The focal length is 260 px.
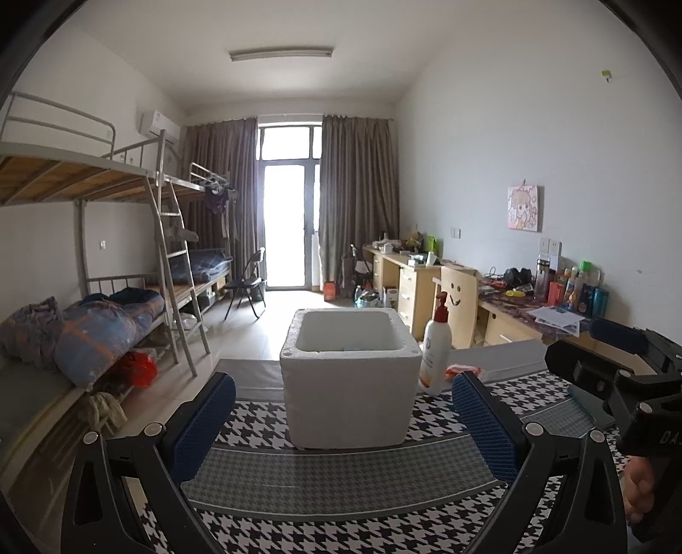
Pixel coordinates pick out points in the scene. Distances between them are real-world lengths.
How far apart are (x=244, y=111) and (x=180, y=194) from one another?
1.860 meters

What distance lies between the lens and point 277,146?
137.20 inches

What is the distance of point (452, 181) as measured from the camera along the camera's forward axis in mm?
2242

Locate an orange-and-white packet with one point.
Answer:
(460,370)

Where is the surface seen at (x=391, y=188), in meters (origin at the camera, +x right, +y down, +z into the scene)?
(0.727, -1.634, 3.699)

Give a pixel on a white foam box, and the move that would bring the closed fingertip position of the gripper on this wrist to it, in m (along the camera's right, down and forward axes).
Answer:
(350,396), offset (0.009, 0.090, 0.180)

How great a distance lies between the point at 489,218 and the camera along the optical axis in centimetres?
174.7

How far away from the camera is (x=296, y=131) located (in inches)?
136.19

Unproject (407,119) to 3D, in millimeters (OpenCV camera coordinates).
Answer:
(916, -2533, 3048)

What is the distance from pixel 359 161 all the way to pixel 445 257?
6.802ft

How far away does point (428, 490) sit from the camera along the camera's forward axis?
25.9 centimetres

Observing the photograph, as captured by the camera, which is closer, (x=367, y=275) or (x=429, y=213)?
(x=429, y=213)

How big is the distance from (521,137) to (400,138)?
2598mm

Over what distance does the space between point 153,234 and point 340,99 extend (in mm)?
3369

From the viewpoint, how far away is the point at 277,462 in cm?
30.9

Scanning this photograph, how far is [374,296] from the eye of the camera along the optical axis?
2.755 meters

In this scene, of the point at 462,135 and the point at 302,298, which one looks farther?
the point at 302,298

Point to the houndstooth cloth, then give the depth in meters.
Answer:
(341, 482), 0.282 meters

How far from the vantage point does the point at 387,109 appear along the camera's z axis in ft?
11.011

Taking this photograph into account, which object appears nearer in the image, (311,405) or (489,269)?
(311,405)
